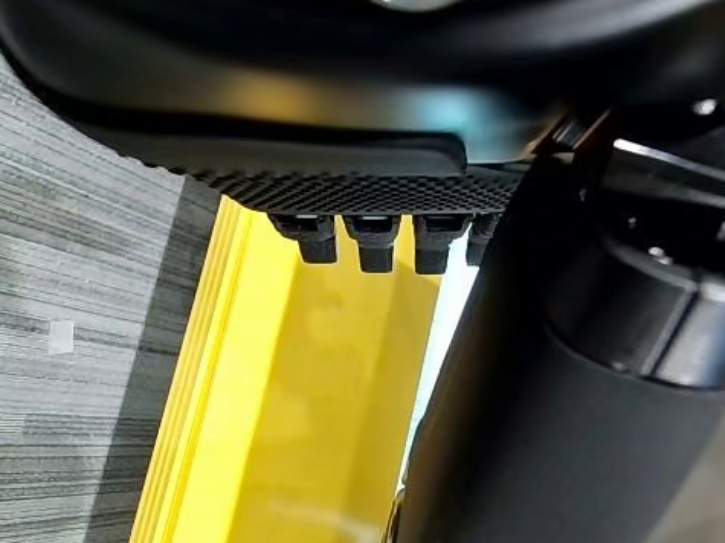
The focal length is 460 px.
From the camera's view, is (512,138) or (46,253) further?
(46,253)

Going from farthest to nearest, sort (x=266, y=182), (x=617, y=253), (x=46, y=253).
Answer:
(x=46, y=253), (x=266, y=182), (x=617, y=253)

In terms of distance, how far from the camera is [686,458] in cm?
6.2

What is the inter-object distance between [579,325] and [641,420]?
1.8 cm

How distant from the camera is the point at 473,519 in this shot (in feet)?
0.259

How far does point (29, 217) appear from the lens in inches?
23.10

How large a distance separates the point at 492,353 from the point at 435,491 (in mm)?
34

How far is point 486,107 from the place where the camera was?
6.0 cm

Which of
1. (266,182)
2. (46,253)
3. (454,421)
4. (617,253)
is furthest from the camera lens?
(46,253)

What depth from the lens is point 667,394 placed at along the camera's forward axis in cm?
5.7

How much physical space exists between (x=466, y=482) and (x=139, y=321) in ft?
2.262

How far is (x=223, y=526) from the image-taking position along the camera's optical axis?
0.579m

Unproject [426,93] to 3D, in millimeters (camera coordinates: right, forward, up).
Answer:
(8, 59, 22)

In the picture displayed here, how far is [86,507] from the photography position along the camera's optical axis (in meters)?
0.647

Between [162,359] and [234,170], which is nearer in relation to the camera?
[234,170]

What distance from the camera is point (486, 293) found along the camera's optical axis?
0.070 meters

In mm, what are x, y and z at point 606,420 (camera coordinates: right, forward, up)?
(35, 62, -21)

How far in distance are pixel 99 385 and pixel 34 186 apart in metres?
0.257

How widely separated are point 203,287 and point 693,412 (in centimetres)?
59.0

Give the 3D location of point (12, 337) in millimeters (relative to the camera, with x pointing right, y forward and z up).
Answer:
(-400, 580, -79)

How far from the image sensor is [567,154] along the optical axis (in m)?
0.063

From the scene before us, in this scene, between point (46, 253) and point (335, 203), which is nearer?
point (335, 203)

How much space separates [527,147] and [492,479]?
0.053m
